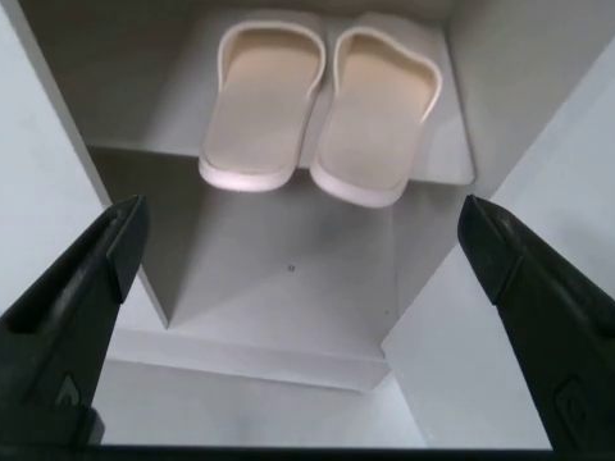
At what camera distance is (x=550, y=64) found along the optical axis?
24.0 cm

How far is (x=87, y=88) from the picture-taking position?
1.107 feet

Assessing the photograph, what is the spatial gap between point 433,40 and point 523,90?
0.146m

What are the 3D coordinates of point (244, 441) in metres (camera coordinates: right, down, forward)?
(-0.077, 0.255, 0.501)

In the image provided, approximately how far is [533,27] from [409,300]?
0.888 ft

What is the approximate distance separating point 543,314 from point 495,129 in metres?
0.238

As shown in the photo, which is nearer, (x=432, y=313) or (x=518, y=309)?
(x=518, y=309)

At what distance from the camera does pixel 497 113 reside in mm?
298

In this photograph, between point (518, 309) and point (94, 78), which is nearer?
point (518, 309)

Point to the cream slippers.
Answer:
[365,128]

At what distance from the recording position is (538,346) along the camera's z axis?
3.80 inches

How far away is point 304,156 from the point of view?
30.0cm

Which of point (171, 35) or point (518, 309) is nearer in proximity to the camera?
point (518, 309)

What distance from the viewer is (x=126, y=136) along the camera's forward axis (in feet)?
1.029

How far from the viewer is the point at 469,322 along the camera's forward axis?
1.003 feet

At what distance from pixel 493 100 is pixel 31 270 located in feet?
1.299

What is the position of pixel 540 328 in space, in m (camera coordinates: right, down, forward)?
(0.051, 0.022, 0.096)

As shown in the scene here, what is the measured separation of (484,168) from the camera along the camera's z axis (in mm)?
309
